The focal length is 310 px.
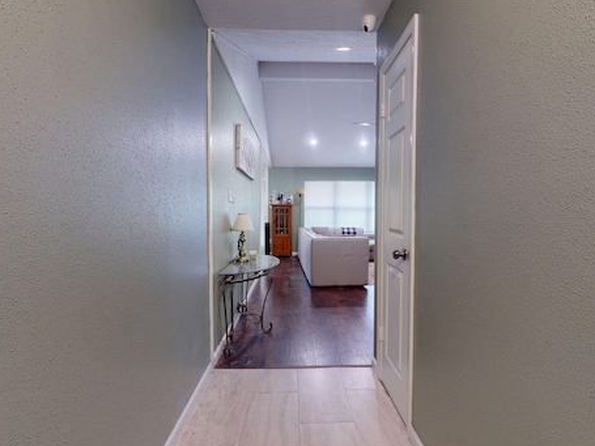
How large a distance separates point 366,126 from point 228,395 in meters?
6.01

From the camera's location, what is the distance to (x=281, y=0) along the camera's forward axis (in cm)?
183

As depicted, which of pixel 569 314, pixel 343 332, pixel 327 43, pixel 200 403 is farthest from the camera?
pixel 327 43

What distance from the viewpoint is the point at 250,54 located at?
4.35m

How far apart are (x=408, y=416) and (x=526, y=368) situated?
976mm

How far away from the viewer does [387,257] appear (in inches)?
76.4

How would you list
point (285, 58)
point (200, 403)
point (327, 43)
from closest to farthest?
point (200, 403) → point (327, 43) → point (285, 58)

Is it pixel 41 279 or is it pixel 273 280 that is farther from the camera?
pixel 273 280

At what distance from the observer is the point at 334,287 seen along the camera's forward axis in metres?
4.78

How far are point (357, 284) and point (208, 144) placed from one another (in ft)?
11.1

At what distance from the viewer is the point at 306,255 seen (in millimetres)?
5273

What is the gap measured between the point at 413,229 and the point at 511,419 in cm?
84

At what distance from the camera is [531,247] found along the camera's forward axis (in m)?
0.78

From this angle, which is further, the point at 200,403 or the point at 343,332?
the point at 343,332

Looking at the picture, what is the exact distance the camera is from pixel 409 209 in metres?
1.57

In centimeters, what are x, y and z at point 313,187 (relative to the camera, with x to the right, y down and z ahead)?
(44, -99, 865)

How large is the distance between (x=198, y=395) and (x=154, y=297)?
90cm

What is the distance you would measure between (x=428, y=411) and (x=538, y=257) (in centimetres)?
97

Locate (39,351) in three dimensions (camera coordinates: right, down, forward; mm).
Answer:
(-604, 300, 743)

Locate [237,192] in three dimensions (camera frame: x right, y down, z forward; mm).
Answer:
(-649, -328, 3379)

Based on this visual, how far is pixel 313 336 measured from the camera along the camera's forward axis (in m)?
2.86

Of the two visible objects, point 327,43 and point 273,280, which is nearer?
point 327,43

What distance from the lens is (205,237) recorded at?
2155 mm
